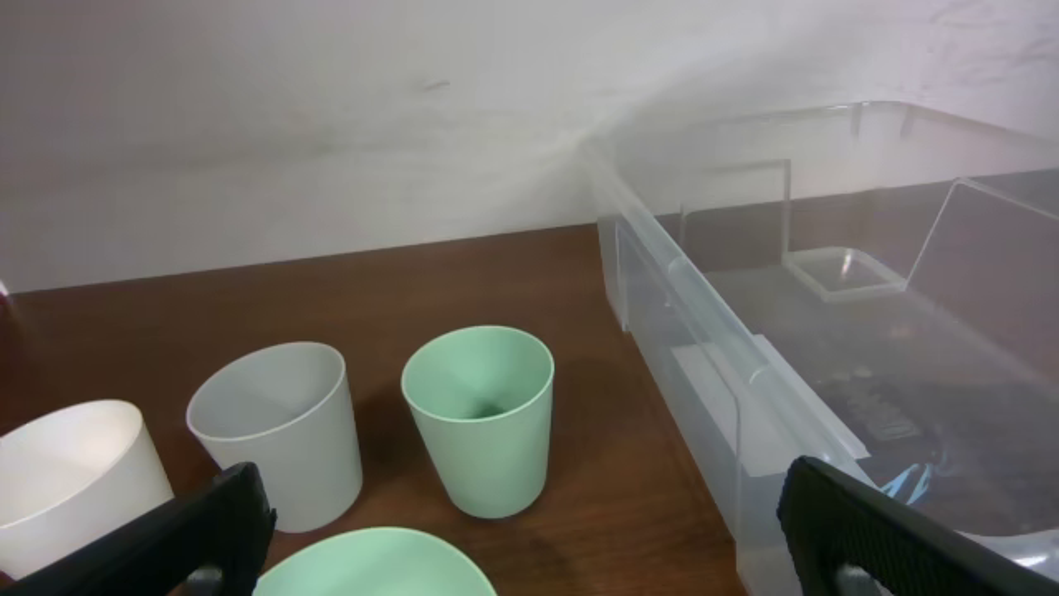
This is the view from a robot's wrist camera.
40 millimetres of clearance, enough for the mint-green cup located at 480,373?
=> no
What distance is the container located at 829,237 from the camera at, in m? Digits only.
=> 0.472
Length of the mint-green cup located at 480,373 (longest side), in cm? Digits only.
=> 10.1
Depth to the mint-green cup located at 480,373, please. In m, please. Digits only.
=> 0.315
